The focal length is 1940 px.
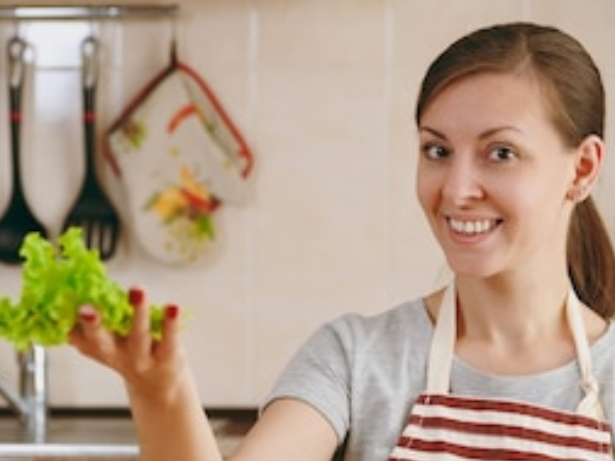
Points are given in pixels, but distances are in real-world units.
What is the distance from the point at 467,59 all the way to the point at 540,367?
0.31 meters

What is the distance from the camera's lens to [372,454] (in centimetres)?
185

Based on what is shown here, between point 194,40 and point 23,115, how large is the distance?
33cm

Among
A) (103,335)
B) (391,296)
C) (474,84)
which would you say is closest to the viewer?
(103,335)

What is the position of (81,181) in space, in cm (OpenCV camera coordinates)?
(-40, -9, 344)

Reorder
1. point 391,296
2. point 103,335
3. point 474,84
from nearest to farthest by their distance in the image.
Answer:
1. point 103,335
2. point 474,84
3. point 391,296

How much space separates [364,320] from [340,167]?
152 centimetres

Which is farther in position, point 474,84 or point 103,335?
point 474,84

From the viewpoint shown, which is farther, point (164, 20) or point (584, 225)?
point (164, 20)

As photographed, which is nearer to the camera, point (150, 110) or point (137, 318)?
point (137, 318)

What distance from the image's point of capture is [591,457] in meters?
1.79

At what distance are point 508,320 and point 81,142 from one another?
66.2 inches

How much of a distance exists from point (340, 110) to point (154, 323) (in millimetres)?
2076

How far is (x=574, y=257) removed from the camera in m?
2.04

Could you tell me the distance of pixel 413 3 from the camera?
3397 millimetres

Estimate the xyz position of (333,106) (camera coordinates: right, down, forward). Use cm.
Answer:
(5, -22, 342)

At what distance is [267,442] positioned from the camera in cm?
177

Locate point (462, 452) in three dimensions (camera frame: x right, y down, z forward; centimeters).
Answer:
(15, 21, 181)

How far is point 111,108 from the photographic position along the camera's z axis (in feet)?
11.3

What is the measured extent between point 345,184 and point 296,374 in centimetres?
159

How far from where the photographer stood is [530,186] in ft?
5.77

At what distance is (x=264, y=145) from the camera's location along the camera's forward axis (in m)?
3.42

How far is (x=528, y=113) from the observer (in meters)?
1.80
